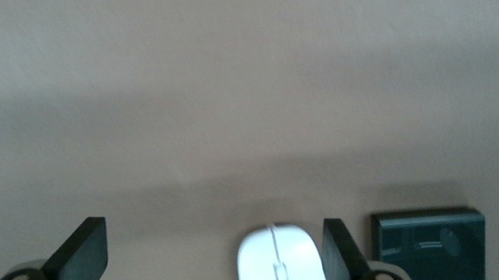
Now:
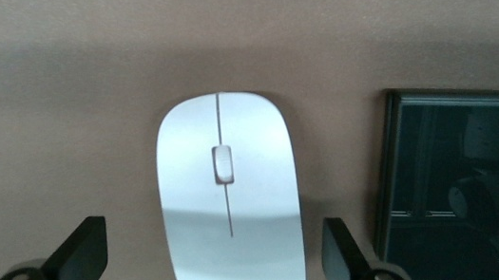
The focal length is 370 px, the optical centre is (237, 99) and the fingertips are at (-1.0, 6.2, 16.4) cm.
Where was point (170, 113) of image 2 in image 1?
[243, 241]
